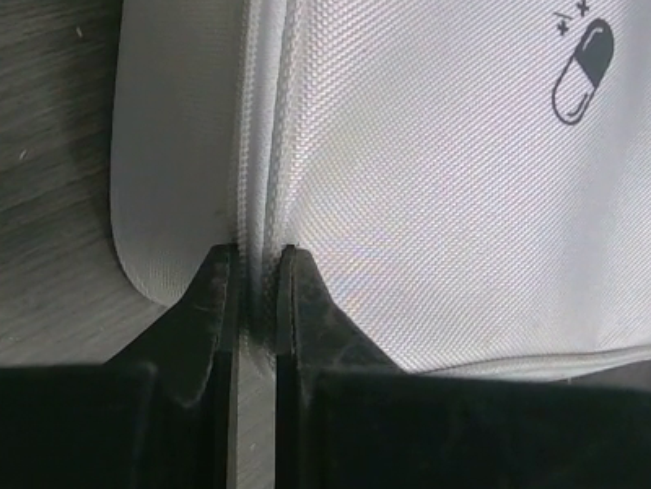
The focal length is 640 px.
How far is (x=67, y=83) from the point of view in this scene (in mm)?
189

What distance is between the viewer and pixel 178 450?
0.049 m

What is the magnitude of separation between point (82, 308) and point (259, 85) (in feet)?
0.365

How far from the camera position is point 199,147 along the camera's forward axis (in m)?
0.153

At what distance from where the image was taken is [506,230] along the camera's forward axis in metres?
0.195

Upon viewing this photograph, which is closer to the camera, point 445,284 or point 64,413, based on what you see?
point 64,413

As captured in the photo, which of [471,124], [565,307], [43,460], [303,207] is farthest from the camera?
[565,307]

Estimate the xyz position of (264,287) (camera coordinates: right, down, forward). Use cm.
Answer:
(-1.3, 0.9, 13.4)

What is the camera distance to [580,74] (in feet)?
0.687

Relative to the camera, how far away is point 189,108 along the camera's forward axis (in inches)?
6.07

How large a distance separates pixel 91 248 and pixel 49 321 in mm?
26

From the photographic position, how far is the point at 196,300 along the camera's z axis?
0.106 m

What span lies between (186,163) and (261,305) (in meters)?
0.047

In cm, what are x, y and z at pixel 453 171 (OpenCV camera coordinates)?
(3.4, -2.0, 17.7)

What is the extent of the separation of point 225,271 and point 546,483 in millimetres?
94

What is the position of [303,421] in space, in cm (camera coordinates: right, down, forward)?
(-0.2, 1.2, 4.4)

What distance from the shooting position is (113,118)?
0.200 m

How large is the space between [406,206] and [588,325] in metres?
0.103

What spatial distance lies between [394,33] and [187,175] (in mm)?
62

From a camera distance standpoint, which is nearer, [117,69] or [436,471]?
[436,471]

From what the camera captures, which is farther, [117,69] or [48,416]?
[117,69]

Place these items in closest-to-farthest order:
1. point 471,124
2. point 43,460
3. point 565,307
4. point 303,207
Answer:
point 43,460, point 303,207, point 471,124, point 565,307

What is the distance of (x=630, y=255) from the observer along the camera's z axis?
245 millimetres
